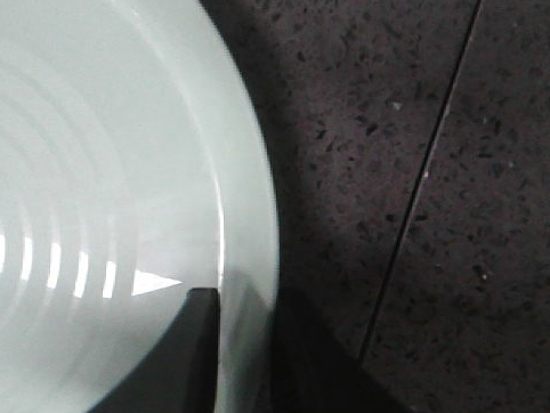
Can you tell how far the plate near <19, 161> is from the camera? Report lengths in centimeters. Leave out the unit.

12.9

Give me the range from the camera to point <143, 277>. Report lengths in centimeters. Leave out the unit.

13.1

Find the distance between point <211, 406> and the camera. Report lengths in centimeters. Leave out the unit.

10.1

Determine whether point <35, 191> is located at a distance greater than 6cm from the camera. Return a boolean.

True

